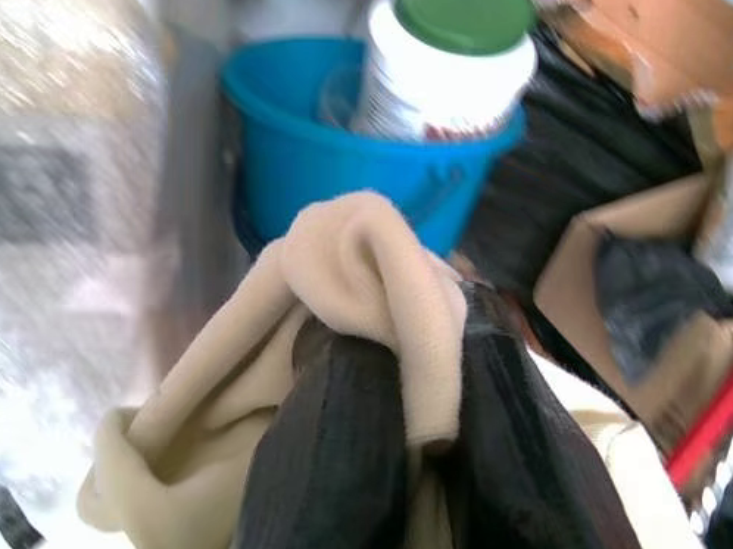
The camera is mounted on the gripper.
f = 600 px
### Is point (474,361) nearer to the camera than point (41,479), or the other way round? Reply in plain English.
Pretty sure it's point (474,361).

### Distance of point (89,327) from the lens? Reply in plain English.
Close to 301 millimeters.

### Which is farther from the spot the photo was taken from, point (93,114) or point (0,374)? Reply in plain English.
Point (0,374) lies farther out.

